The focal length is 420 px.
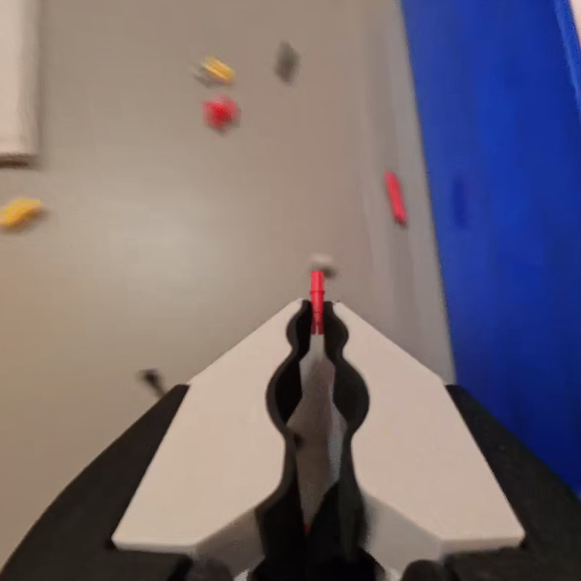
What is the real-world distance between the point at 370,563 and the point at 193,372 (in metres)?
0.099

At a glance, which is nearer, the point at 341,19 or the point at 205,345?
the point at 205,345

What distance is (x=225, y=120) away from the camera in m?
0.209

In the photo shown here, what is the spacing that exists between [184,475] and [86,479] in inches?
0.67

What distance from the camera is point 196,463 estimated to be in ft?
0.244

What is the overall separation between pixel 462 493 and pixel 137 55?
23.1 cm

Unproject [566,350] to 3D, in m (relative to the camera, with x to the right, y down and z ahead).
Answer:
(0.068, 0.015, 0.096)

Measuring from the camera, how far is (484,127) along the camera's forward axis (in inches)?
5.58

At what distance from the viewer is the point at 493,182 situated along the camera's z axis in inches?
5.35

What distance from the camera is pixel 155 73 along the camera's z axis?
8.50 inches

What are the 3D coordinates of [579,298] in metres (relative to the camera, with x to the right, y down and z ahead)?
(0.067, 0.002, 0.092)

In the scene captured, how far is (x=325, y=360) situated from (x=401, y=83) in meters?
0.153

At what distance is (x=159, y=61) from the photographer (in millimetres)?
218

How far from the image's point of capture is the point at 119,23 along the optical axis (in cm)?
22.4

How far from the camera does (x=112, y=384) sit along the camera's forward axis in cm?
16.2
